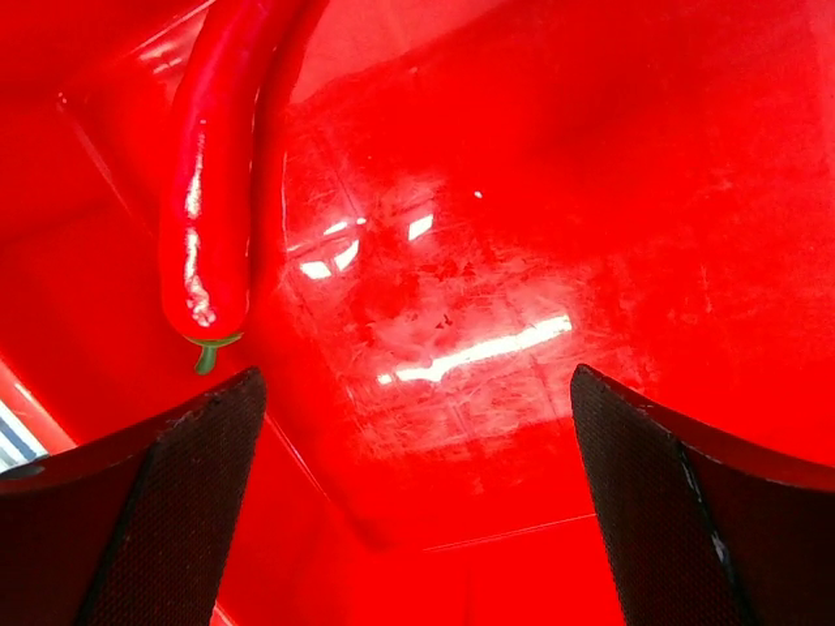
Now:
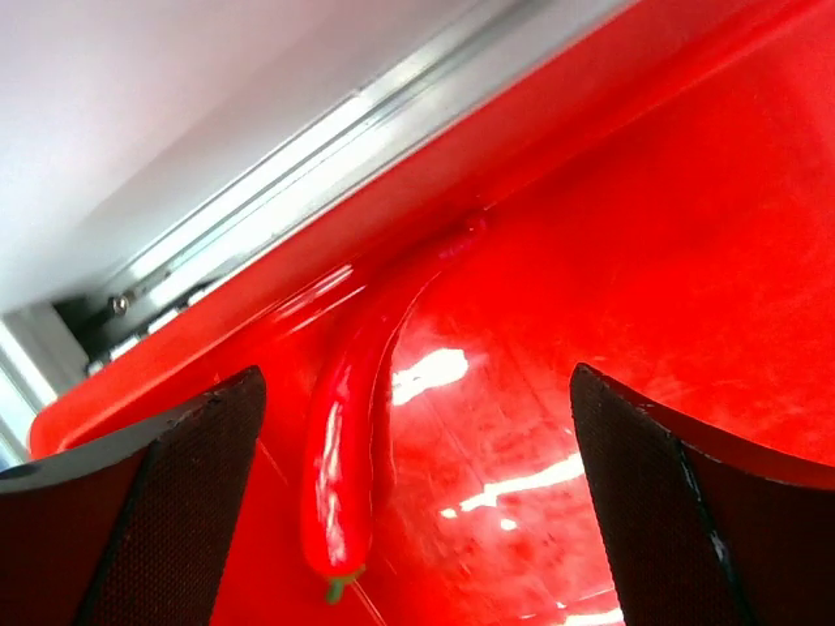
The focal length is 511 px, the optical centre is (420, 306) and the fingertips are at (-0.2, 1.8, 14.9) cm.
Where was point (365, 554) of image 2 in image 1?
[241, 321]
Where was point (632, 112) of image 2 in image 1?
out of view
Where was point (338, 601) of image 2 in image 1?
[209, 372]
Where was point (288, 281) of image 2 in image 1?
out of view
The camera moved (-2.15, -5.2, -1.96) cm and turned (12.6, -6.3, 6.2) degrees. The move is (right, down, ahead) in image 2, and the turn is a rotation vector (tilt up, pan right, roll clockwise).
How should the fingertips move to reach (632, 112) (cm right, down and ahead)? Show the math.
In image 1: out of view, so can't triangulate
Estimated depth ≈ 16.5 cm
Right of the camera = (x - centre x) * depth / focal length = (632 - 420) * 16.5 / 511 = 6.8 cm
Down from the camera = (y - centre y) * depth / focal length = (112 - 306) * 16.5 / 511 = -6.3 cm
From the fingertips = (right, down, depth) - fingertips = (6.8, -6.3, 16.5) - (-0.2, 1.8, 14.9) = (7.0, -8.1, 1.6) cm
Would closing now pinch that exact spot? no
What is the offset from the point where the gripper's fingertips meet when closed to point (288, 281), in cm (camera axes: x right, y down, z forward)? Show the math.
In image 1: out of view, so can't triangulate
Estimated depth ≈ 15.7 cm
Right of the camera = (x - centre x) * depth / focal length = (288 - 420) * 15.7 / 511 = -4.1 cm
Down from the camera = (y - centre y) * depth / focal length = (281 - 306) * 15.7 / 511 = -0.8 cm
From the fingertips = (right, down, depth) - fingertips = (-4.1, -0.8, 15.7) - (-0.2, 1.8, 14.9) = (-3.9, -2.6, 0.8) cm
Would closing now pinch that exact spot? no
